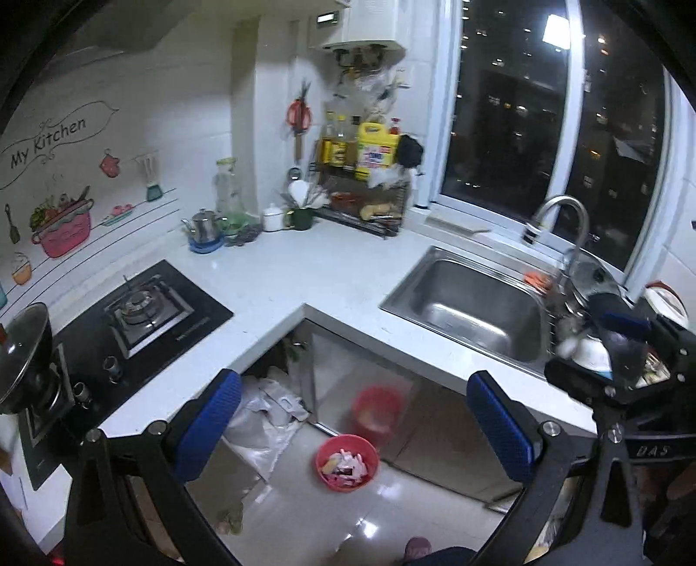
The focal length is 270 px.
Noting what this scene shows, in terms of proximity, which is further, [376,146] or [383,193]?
[383,193]

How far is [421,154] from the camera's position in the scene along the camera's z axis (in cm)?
73.9

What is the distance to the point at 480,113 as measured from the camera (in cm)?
67.1

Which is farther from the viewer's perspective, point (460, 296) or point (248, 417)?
point (460, 296)

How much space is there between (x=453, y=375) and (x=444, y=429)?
0.250 m

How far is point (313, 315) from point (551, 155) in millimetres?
929

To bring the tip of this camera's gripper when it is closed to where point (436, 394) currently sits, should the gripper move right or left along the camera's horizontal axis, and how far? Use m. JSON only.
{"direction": "right", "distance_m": 0.191}

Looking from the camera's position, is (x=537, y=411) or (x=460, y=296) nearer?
(x=537, y=411)

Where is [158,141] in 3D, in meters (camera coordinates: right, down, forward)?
(-0.583, -0.455, 0.536)

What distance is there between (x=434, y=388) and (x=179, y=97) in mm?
1078

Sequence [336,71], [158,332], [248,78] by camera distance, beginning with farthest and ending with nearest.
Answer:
[336,71], [248,78], [158,332]

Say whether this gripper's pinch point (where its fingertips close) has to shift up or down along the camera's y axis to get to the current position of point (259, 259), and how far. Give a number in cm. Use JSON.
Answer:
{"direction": "up", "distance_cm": 13.2}

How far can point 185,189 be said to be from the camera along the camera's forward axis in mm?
701

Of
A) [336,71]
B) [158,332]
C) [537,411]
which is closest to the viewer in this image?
[537,411]

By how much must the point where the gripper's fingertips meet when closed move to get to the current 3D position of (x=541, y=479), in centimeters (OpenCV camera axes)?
(5.0, 1.4, -8.8)

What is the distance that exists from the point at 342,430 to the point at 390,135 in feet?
3.626

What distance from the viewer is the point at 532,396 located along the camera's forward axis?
0.413 metres

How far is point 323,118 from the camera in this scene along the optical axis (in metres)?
0.857

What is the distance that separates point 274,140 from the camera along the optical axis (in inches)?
30.38

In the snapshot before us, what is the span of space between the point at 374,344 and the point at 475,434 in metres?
0.370

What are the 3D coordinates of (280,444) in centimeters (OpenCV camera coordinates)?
(-28.0, 59.6, 88.4)

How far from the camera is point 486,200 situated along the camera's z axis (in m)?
0.842

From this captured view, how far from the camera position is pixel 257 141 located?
72.0 cm

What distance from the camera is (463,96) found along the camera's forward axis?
0.662 metres

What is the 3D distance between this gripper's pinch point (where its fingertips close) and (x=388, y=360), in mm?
449

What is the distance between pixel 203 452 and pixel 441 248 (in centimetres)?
90.0

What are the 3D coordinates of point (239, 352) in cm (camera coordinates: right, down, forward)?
(-21.8, 11.6, 46.9)
